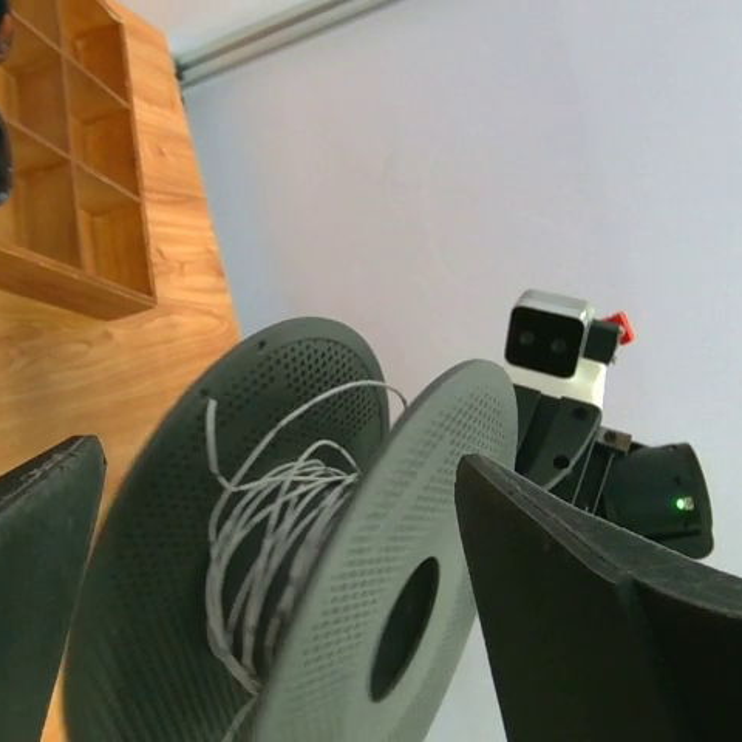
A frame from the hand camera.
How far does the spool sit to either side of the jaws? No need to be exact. 1 inch right.
